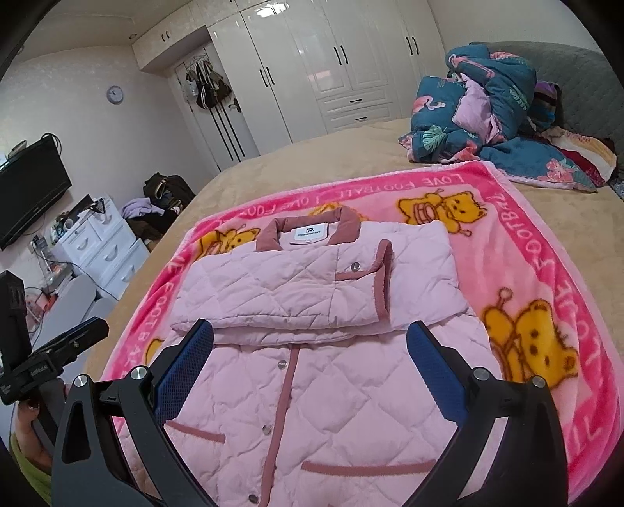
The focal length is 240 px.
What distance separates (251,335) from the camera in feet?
1.12

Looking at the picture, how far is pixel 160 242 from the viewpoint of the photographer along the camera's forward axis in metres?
0.94

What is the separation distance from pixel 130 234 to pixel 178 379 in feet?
5.96

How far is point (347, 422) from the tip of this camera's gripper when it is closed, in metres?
0.18

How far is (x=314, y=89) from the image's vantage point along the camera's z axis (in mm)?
2039

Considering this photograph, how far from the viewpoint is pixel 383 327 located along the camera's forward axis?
0.29m

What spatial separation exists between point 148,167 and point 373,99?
2490mm

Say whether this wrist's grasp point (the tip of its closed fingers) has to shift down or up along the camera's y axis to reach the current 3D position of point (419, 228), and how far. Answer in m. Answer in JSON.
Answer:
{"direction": "up", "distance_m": 0.086}

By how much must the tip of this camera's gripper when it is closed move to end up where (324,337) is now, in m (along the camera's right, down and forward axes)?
(0.018, 0.073, 0.181)

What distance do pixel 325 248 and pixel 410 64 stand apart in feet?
8.60

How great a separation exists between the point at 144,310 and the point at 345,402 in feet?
1.89

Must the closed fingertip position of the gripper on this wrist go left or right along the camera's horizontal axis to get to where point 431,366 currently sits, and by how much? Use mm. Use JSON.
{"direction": "right", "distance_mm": 47}

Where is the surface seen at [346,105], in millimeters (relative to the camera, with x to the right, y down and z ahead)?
(381, -1585, 2132)

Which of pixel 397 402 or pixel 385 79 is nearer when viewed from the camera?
pixel 397 402

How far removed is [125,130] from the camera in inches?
64.55

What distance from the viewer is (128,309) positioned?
1.968 feet

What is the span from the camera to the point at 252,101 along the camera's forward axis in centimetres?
212.0

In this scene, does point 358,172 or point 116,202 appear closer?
point 358,172

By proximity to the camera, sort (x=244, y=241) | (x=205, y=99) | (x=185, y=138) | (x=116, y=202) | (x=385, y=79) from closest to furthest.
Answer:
(x=244, y=241)
(x=116, y=202)
(x=385, y=79)
(x=205, y=99)
(x=185, y=138)

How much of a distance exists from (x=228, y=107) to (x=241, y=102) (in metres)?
0.54

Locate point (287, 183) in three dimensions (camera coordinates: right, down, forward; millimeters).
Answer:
(-95, -303, 959)

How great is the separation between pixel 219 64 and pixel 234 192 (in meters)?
2.39

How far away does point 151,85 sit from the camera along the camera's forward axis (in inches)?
76.16

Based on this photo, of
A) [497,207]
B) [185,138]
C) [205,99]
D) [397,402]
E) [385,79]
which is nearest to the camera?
[397,402]

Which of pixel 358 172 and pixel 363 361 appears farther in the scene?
pixel 358 172

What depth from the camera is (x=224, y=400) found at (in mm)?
277

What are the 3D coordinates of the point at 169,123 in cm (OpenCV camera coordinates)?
(-181.0, -169.9, 233.1)
